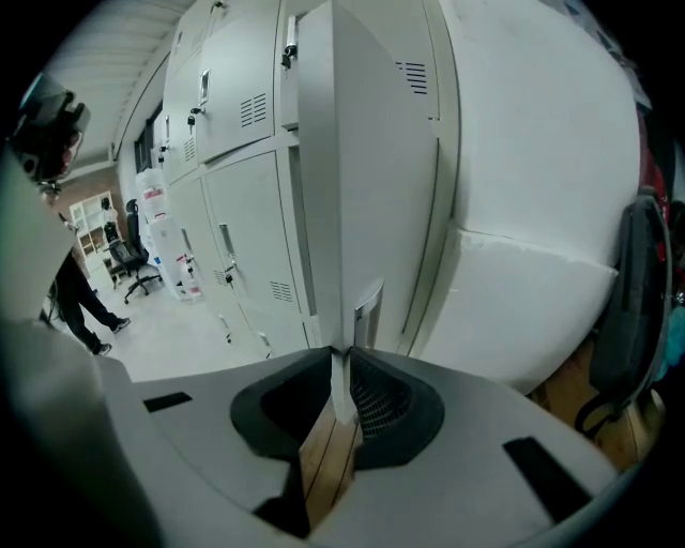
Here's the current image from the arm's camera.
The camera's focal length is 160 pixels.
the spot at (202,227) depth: 434 mm
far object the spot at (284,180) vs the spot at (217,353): the spot at (217,353)
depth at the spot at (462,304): 233 mm
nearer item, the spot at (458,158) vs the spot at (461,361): the spot at (458,158)
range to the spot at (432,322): 283 mm
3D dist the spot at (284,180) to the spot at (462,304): 405 mm
